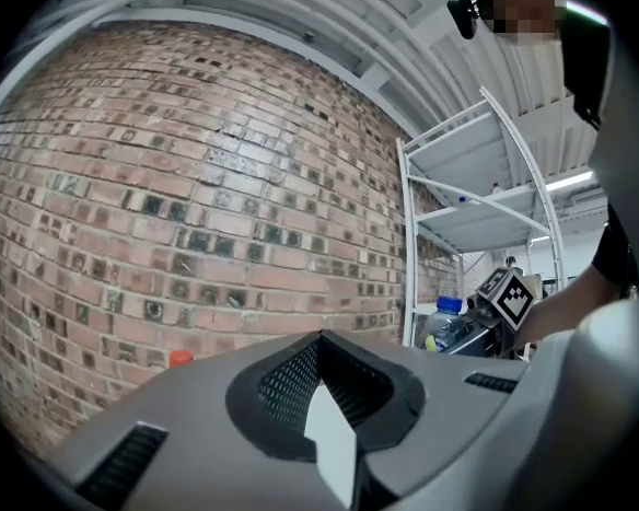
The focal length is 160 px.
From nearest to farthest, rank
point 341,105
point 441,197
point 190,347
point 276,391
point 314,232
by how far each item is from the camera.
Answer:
point 276,391, point 190,347, point 314,232, point 341,105, point 441,197

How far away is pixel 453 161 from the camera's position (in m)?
0.76

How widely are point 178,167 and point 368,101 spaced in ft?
4.03

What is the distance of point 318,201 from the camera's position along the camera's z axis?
545 millimetres

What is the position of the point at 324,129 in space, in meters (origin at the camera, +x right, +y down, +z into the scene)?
(0.020, -0.546, 0.604)

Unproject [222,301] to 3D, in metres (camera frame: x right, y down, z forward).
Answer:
(-0.237, 0.116, 0.371)

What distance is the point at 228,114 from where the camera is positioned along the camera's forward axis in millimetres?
401

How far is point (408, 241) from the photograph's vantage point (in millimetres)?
725

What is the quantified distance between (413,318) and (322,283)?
18.58 inches

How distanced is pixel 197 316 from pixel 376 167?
933 mm

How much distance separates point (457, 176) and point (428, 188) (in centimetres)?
24.1

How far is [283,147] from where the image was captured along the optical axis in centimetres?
49.8

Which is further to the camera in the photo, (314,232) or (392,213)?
(392,213)

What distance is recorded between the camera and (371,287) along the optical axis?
0.63 meters

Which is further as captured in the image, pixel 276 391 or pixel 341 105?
pixel 341 105

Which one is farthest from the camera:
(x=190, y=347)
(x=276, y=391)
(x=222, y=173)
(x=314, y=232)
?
(x=314, y=232)

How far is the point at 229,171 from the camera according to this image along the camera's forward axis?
0.40 m

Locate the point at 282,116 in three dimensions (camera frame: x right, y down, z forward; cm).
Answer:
(-14.4, -53.1, 50.6)

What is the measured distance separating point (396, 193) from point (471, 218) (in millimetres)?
406

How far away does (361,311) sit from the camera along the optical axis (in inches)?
23.29

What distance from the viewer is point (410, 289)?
2.226 ft

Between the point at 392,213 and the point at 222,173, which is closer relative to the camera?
the point at 222,173

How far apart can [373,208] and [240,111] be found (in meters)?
0.65
